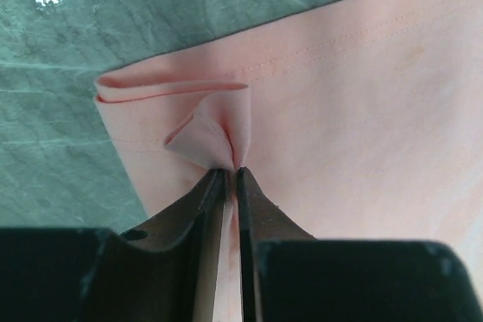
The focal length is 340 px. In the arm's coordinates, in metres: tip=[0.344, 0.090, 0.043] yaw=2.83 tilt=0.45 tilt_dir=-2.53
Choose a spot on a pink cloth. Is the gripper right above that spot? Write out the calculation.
Pink cloth: at (382, 125)
Where the gripper would land: (227, 164)
Error right in the image: about 0.098 m
Error up in the image: about -0.004 m
Image right, in the arm's axes = (cos(yaw), sin(yaw)) = (cos(2.83), sin(2.83)) = (-0.952, 0.307)
Image up, in the arm's axes = (-sin(yaw), cos(yaw)) = (-0.307, -0.952)
Move = error right * image right + error up * image up = 0.098 * (-0.952, 0.307) + (-0.004) * (-0.307, -0.952) = (-0.092, 0.034) m
Target = tip + move = (0.344, 0.090) + (-0.092, 0.034) = (0.252, 0.124) m
Distance to move = sqrt((-0.092)^2 + 0.034^2) = 0.098 m
Lined up (within 0.02 m)? 0.098 >= 0.02, so no
